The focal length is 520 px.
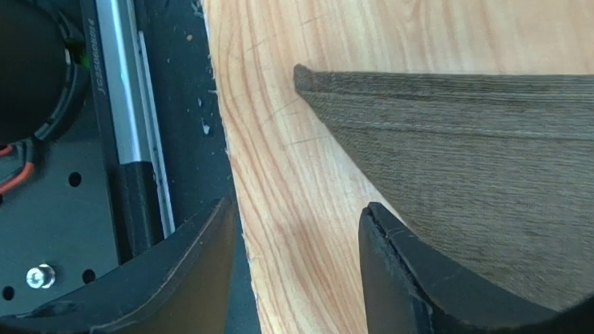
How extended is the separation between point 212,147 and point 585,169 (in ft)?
0.477

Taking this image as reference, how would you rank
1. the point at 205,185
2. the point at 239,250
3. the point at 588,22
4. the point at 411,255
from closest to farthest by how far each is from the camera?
1. the point at 411,255
2. the point at 588,22
3. the point at 239,250
4. the point at 205,185

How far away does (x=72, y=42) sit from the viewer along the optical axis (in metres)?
0.213

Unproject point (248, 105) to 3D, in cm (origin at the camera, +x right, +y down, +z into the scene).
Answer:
(-1.9, -2.5, 20.8)

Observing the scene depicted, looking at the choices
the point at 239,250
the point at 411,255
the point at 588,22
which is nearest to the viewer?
the point at 411,255

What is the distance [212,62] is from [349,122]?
2.47 inches

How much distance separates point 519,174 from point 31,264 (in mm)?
195

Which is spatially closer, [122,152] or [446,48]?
[446,48]

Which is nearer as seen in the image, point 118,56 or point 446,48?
point 446,48

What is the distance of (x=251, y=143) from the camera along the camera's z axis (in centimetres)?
20.6

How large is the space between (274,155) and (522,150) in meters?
0.090

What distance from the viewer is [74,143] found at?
0.214 m

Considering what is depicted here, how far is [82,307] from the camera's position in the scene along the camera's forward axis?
74 mm

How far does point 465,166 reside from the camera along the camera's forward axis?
18.4cm

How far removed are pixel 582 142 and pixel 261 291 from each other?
12.7 centimetres

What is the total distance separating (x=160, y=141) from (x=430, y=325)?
0.614 feet

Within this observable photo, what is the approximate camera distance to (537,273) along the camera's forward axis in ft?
0.574

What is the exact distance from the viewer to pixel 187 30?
0.774ft

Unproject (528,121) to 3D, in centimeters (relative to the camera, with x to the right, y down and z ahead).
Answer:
(8.1, -1.6, 17.9)

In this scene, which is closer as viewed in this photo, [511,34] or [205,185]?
[511,34]

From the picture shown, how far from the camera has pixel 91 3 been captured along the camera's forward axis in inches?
8.85

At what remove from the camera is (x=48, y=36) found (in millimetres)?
200

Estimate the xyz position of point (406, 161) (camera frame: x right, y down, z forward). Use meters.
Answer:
(0.040, -0.002, 0.189)
